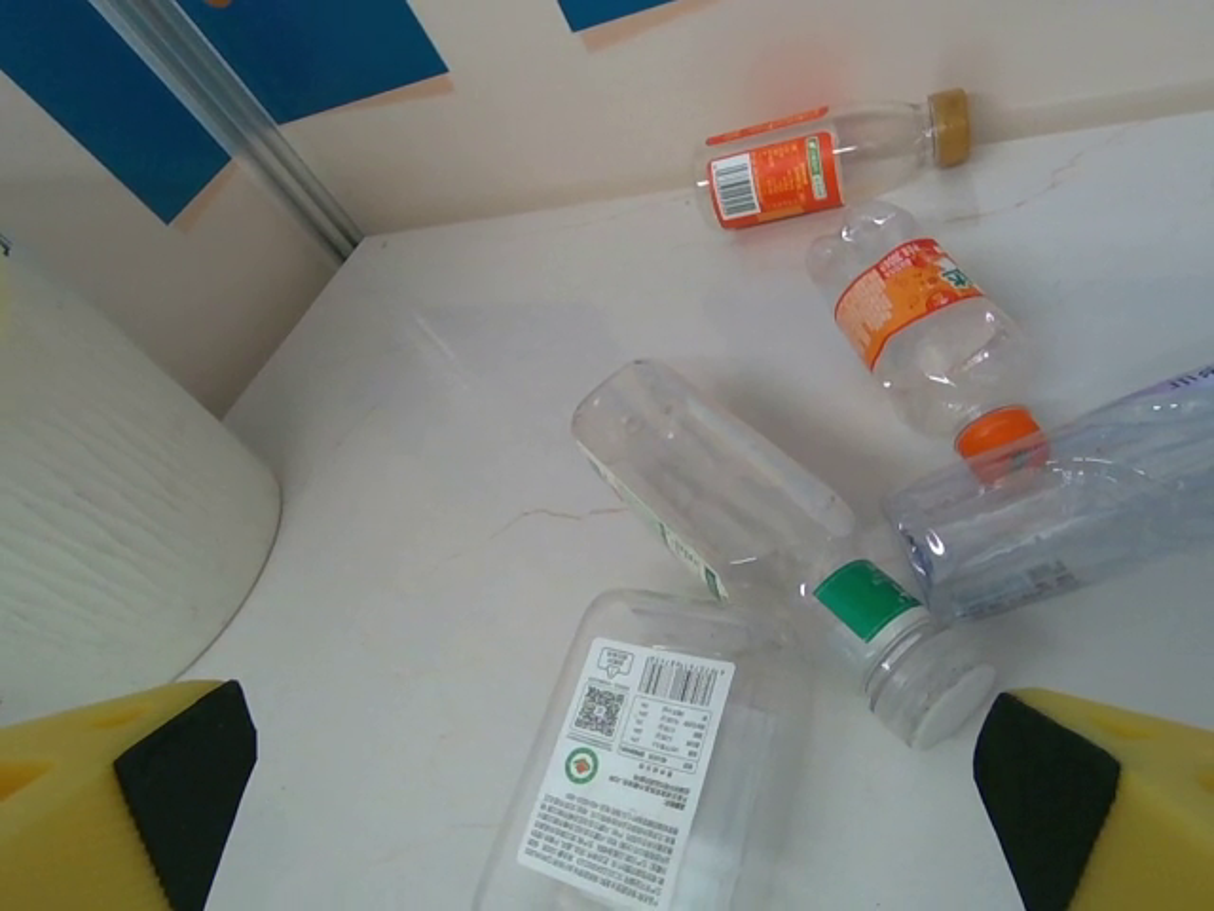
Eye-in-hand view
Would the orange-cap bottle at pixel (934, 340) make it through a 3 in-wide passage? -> Yes.
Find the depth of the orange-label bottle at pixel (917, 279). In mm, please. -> Approximately 331 mm.
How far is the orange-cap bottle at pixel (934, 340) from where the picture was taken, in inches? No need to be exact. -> Approximately 13 in.
